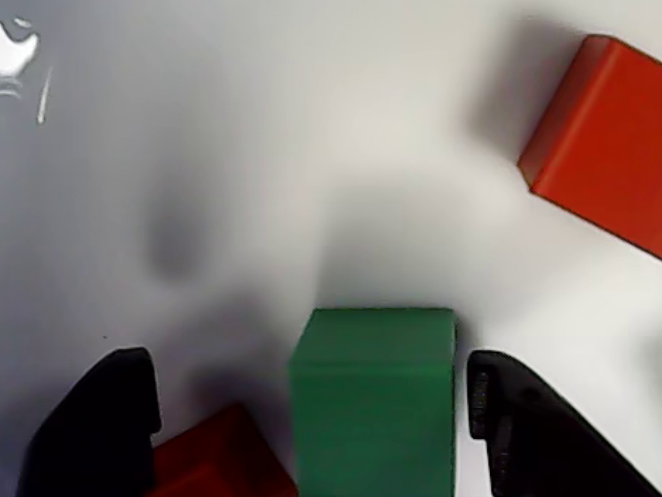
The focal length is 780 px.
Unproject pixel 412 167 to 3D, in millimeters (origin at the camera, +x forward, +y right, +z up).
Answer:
(106, 11, 11)

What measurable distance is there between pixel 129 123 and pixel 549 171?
6.0 centimetres

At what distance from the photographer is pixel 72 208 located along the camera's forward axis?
112 millimetres

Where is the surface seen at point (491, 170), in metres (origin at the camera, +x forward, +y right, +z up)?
(0.105, 0.022, 0.011)

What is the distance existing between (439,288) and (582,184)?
28 mm

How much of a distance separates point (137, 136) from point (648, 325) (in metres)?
0.080

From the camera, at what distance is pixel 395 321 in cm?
10.9

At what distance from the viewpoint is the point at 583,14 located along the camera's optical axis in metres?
0.099

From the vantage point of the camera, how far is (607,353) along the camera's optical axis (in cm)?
10.9

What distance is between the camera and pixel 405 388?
0.320 ft

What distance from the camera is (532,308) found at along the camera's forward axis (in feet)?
0.355

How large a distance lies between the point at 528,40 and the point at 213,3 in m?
0.044

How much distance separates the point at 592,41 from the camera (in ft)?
0.308

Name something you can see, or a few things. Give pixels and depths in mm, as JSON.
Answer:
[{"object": "red cube", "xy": [220, 490], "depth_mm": 95}]

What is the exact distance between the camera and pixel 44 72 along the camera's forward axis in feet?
0.356
